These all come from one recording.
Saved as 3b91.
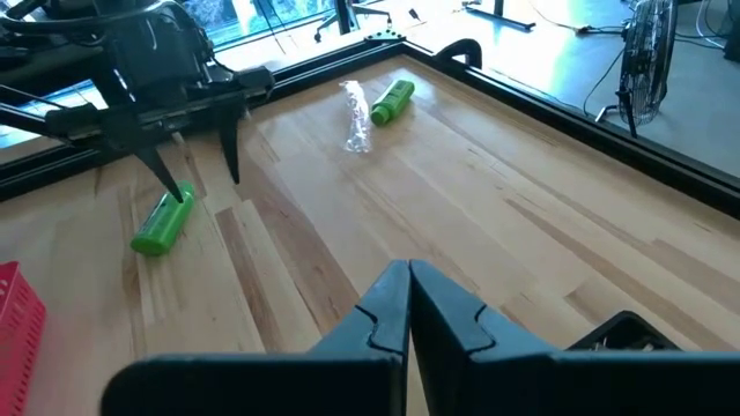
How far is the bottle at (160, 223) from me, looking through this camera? 39.3 centimeters
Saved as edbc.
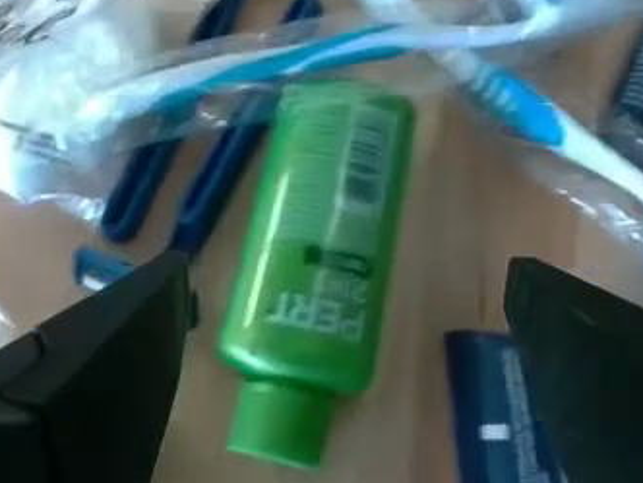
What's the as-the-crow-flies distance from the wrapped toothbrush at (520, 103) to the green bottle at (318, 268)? 8.1 centimeters
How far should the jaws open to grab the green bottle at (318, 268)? 3.6 centimeters
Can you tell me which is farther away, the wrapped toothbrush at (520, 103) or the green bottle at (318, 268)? the wrapped toothbrush
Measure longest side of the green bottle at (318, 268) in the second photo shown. 9.5 centimeters
